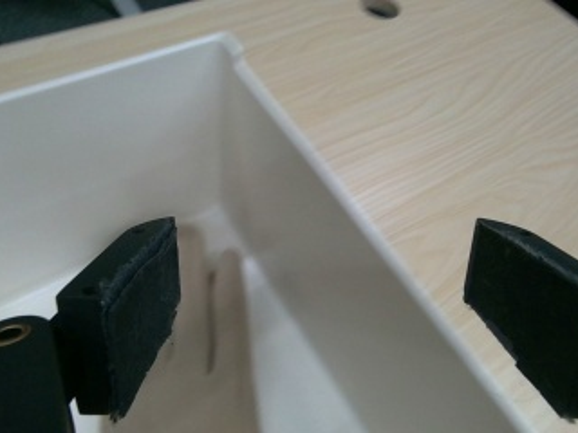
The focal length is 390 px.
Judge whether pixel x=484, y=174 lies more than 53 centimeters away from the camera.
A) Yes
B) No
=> B) No
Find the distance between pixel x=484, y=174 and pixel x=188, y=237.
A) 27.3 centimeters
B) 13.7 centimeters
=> A) 27.3 centimeters
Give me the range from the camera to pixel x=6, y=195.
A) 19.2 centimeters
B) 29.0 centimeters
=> A) 19.2 centimeters
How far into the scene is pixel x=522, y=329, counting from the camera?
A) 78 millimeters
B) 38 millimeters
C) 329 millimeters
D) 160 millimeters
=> A) 78 millimeters
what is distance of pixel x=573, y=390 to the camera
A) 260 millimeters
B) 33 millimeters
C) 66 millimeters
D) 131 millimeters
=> C) 66 millimeters
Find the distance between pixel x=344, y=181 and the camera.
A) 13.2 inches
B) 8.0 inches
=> A) 13.2 inches
